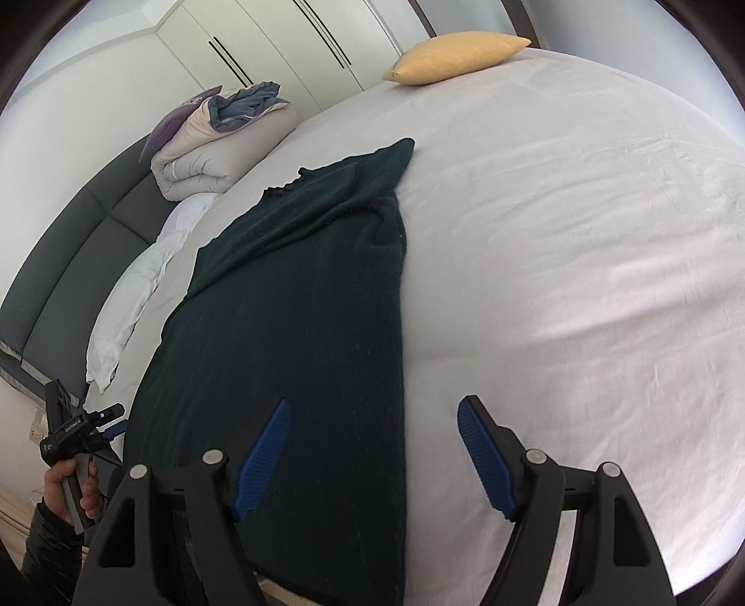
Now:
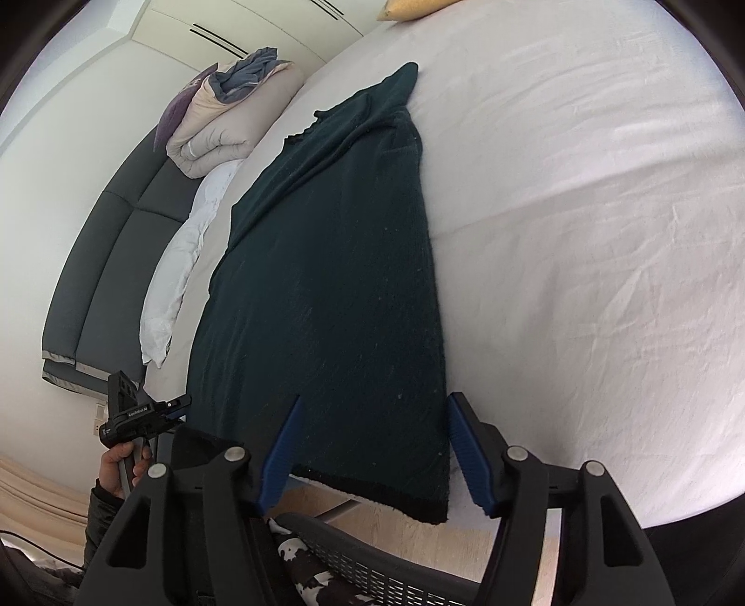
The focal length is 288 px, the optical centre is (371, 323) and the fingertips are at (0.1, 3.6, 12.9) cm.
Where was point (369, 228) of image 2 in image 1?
[340, 336]
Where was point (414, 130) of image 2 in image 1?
[400, 225]
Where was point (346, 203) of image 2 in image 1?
[317, 295]
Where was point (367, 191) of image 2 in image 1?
[342, 288]
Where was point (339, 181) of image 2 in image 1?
[313, 261]
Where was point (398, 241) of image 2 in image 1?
[369, 363]
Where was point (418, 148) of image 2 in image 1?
[402, 251]
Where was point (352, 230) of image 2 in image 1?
[320, 331]
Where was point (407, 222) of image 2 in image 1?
[381, 346]
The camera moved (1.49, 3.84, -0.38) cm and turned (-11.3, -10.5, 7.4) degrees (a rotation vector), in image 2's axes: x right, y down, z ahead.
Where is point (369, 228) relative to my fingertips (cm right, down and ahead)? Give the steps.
In image 1: (340, 336)
Lens distortion: too large to triangulate
Depth ≈ 20.5 cm
Right of the camera ≈ -0.1 cm
Down from the camera ≈ -7.0 cm
Offset = (right, down, depth) − fingertips = (-0.1, -7.0, 20.5) − (0.1, 3.6, 12.9) = (-0.2, -10.6, 7.6) cm
Between the fingers? no
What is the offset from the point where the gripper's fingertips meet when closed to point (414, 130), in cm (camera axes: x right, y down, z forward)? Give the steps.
In image 1: (400, 225)
Lens distortion: too large to triangulate
Depth ≈ 21.3 cm
Right of the camera ≈ 3.8 cm
Down from the camera ≈ -17.2 cm
Offset = (right, down, depth) − fingertips = (3.8, -17.2, 21.3) − (0.1, 3.6, 12.9) = (3.7, -20.8, 8.4) cm
Between the fingers? no
